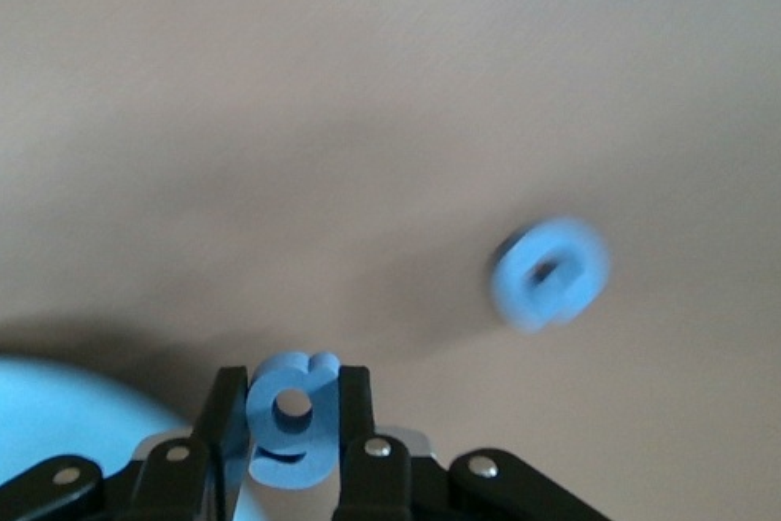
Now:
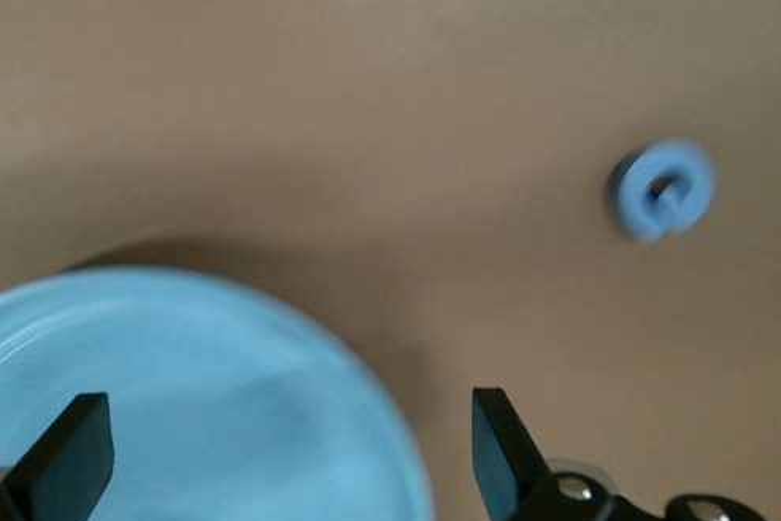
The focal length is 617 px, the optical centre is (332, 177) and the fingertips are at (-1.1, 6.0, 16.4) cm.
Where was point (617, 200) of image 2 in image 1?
[495, 283]
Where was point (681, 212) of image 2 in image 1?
[568, 298]
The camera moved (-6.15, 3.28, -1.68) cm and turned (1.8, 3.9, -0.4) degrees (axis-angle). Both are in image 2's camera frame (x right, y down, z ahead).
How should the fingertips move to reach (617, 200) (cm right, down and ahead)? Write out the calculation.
Match in image 1: (495, 283)
Lens distortion: small
Corrected for the turn = (495, 283) rotated by (-1.8, -3.9, 0.4) degrees = (451, 302)
Parallax in x = 451 - 617 = -166 px
Pixels from centre = 451 - 332 = 119 px
Depth = (focal length * move right - pixels from centre * move ahead) / parallax = (617 * (-6.15) - 119 * (-1.68)) / (-166) = (-3794.55 - (-199.92)) / (-166) = -3594.63 / (-166) = 21.7 cm
Right of the camera = (x - centre x) * depth / focal length = (617 - 332) * 21.7 / 617 = 10.0 cm
Down from the camera = (y - centre y) * depth / focal length = (200 - 177) * 21.7 / 617 = 0.8 cm
From the fingertips = (right, down, depth) - fingertips = (10.0, 0.8, 21.7) - (-1.1, 6.0, 16.4) = (11.1, -5.2, 5.3) cm
Between the fingers? no
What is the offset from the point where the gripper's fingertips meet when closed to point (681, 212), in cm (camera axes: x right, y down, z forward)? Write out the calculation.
Match in image 1: (568, 298)
Lens distortion: small
Corrected for the turn = (568, 298) rotated by (-1.8, -3.9, 0.4) degrees = (521, 317)
Parallax in x = 521 - 681 = -160 px
Pixels from centre = 521 - 332 = 189 px
Depth = (focal length * move right - pixels from centre * move ahead) / parallax = (617 * (-6.15) - 189 * (-1.68)) / (-160) = (-3794.55 - (-317.52)) / (-160) = -3477.03 / (-160) = 21.7 cm
Right of the camera = (x - centre x) * depth / focal length = (681 - 332) * 21.7 / 617 = 12.3 cm
Down from the camera = (y - centre y) * depth / focal length = (212 - 177) * 21.7 / 617 = 1.2 cm
From the fingertips = (right, down, depth) - fingertips = (12.3, 1.2, 21.7) - (-1.1, 6.0, 16.4) = (13.4, -4.8, 5.3) cm
Between the fingers? no
